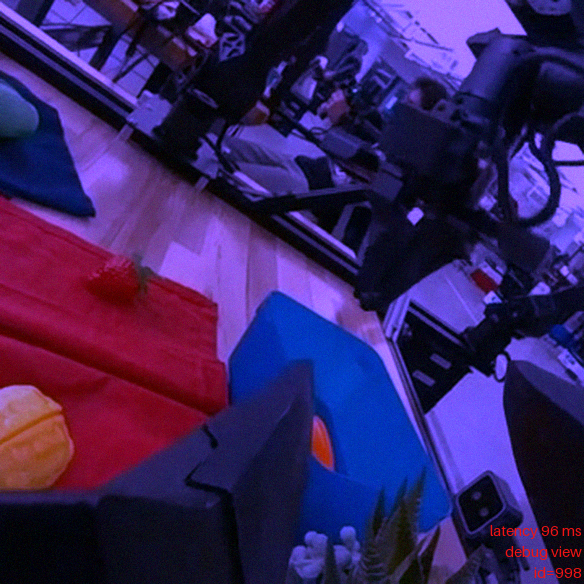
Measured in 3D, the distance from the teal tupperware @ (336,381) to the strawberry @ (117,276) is 20.7 centimetres.
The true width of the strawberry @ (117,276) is 3.7 centimetres.
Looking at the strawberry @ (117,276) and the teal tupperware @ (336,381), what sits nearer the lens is the strawberry.
